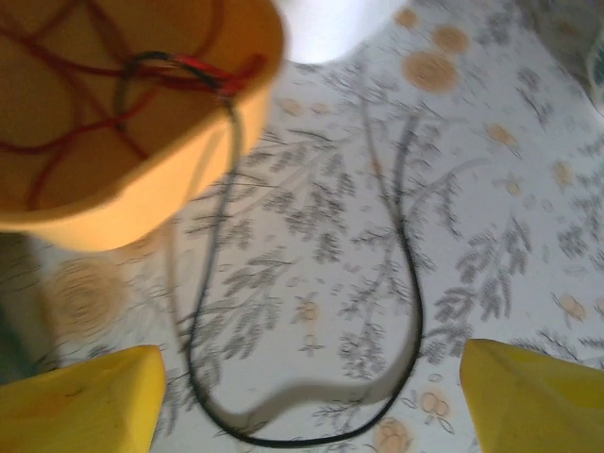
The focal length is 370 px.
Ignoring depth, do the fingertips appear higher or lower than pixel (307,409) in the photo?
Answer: Higher
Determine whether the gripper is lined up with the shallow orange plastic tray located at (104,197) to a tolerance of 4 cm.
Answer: No
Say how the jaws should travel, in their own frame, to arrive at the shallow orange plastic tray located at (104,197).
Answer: 7.3 cm to the left, 2.5 cm up, 5.1 cm forward
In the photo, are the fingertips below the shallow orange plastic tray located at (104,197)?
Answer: Yes
